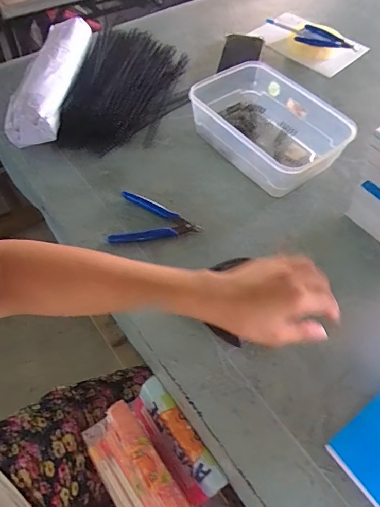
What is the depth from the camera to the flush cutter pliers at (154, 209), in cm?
54.9
